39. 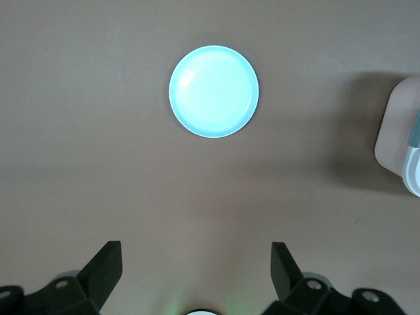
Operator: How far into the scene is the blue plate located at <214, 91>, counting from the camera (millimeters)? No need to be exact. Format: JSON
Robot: {"result_mm": 536}
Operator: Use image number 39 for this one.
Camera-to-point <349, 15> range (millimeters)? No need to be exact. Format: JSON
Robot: {"result_mm": 499}
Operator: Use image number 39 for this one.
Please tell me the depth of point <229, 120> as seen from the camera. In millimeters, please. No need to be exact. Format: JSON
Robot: {"result_mm": 550}
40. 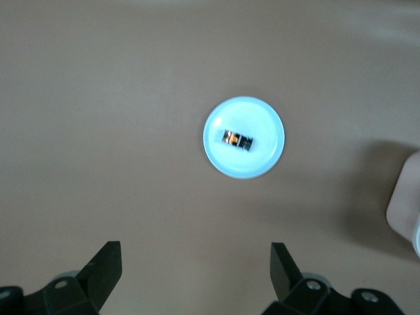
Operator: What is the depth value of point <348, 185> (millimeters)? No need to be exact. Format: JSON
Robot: {"result_mm": 596}
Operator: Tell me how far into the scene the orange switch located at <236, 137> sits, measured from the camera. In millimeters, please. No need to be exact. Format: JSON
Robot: {"result_mm": 574}
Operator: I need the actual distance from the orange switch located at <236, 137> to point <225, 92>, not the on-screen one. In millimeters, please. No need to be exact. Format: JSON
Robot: {"result_mm": 116}
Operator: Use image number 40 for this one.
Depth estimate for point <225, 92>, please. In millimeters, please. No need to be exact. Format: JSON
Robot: {"result_mm": 599}
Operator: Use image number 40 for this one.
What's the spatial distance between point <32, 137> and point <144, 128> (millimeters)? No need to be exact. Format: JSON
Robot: {"result_mm": 297}
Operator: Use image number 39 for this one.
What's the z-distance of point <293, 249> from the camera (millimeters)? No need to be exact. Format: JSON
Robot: {"result_mm": 631}
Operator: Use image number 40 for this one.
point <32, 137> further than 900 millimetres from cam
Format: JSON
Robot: {"result": false}
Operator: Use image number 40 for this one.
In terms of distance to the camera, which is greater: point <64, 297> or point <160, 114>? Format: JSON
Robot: {"result": "point <160, 114>"}
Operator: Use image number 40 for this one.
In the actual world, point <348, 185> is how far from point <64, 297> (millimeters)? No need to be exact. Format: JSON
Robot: {"result_mm": 626}
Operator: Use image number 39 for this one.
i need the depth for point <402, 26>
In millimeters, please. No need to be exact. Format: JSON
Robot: {"result_mm": 501}
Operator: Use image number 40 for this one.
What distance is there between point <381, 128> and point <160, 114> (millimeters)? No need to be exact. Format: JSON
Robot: {"result_mm": 516}
